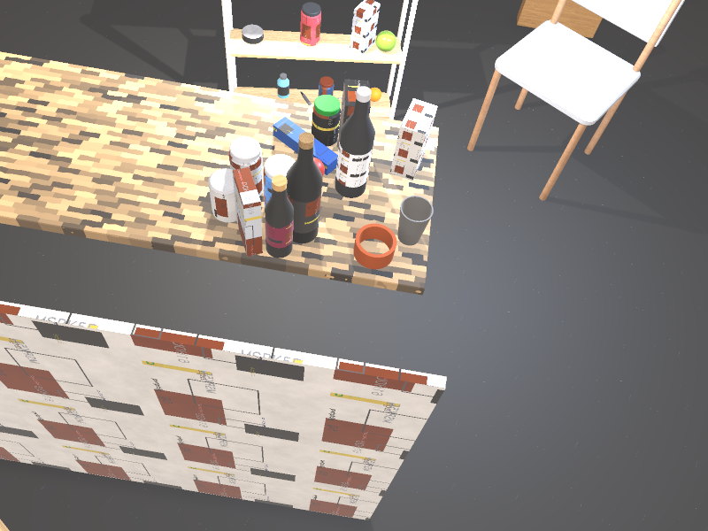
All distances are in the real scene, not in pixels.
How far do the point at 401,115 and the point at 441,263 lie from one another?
0.793 meters

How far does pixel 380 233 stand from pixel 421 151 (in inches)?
9.16

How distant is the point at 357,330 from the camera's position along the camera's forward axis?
2215mm

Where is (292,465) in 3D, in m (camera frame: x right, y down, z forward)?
(-0.147, 0.478, 1.503)

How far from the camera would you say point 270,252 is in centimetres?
140.4

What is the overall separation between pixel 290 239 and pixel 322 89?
1484mm

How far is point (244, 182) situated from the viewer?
128.0 centimetres

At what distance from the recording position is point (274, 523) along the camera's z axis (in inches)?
72.60

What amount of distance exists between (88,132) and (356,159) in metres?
0.681

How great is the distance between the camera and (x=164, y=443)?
1496 millimetres

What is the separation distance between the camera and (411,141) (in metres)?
1.471

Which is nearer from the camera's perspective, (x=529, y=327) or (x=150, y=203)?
(x=150, y=203)

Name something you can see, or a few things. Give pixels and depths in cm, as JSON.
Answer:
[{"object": "bottle", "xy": [279, 219], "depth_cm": 129.5}, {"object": "box", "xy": [289, 139], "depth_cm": 157.0}]

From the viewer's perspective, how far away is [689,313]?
7.860ft

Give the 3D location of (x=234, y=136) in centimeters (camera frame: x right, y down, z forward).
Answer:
(-30.4, -32.6, 159.7)

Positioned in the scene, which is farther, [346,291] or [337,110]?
[346,291]

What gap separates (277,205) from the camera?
1274mm

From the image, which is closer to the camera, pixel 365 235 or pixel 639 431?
pixel 365 235
